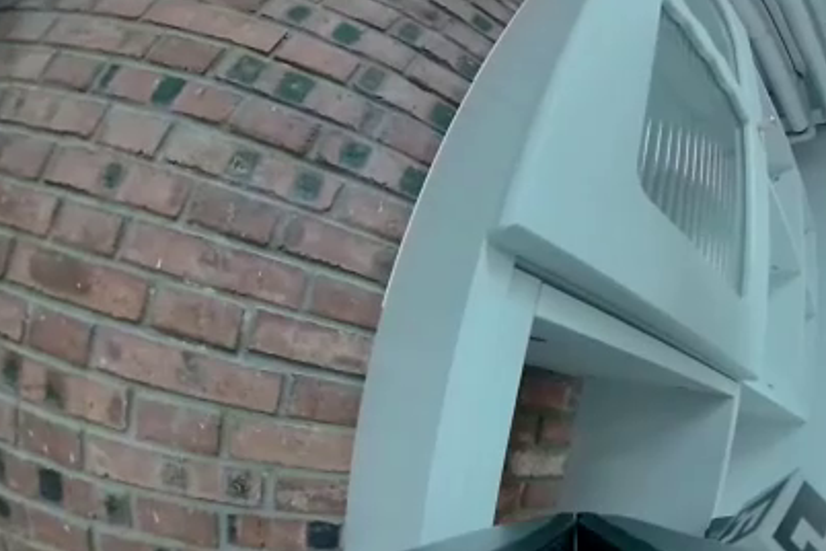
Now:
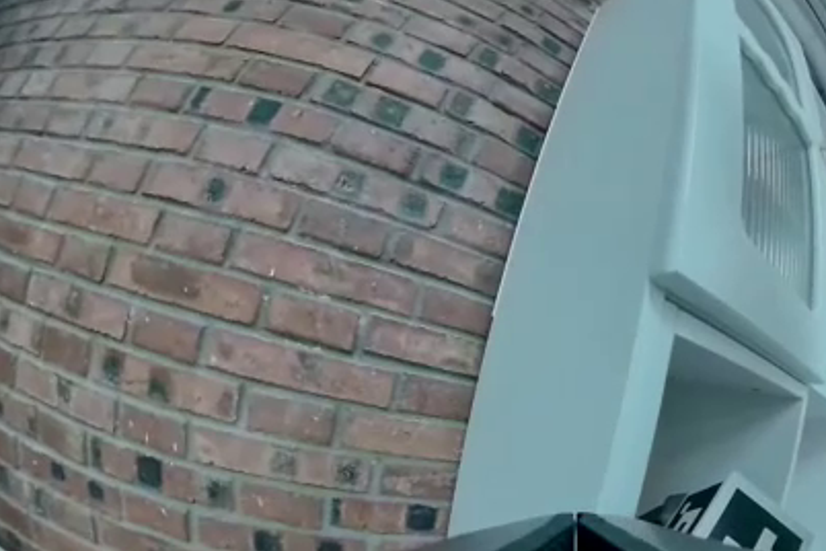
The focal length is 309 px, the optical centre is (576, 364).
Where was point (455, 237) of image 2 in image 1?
[351, 221]
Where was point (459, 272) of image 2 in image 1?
[354, 259]
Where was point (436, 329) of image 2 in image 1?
[327, 324]
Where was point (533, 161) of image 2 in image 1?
[441, 138]
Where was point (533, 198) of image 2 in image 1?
[435, 177]
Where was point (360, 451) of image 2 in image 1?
[249, 461]
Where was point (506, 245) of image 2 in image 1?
[403, 229]
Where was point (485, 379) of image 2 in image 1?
[372, 379]
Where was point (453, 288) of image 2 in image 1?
[346, 278]
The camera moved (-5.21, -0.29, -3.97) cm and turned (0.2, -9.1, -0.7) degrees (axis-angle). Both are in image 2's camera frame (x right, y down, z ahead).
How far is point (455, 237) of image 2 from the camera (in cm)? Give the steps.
In image 1: (351, 221)
Lens distortion: too large to triangulate
Depth ~ 37.7 cm
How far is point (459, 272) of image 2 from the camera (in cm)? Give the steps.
In image 1: (354, 259)
Lens distortion: too large to triangulate
Depth ~ 38.5 cm
